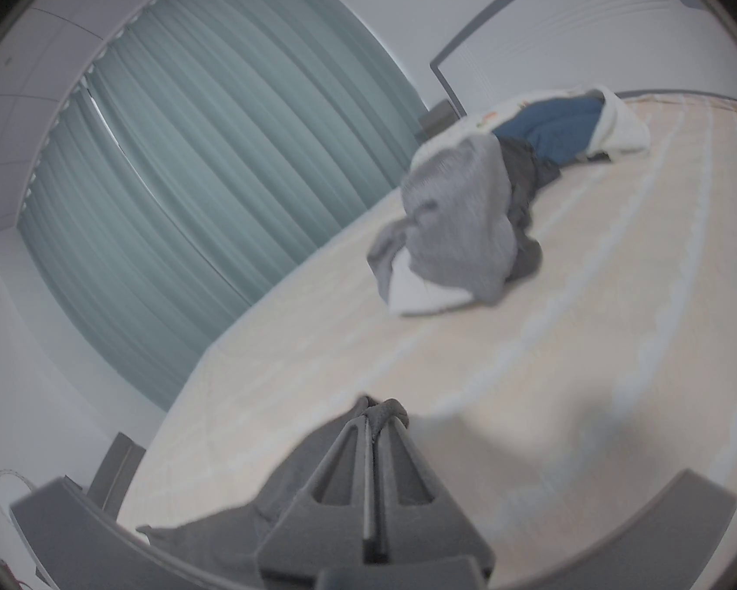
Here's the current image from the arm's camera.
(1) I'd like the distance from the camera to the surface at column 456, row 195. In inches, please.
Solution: 6.8 inches.
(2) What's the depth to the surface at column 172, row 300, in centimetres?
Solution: 129.9 centimetres.
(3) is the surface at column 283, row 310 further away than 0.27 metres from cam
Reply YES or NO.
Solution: YES.
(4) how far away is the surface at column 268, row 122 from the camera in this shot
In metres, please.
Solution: 1.054 metres.
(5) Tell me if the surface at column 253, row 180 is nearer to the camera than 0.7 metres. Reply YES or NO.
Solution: NO.
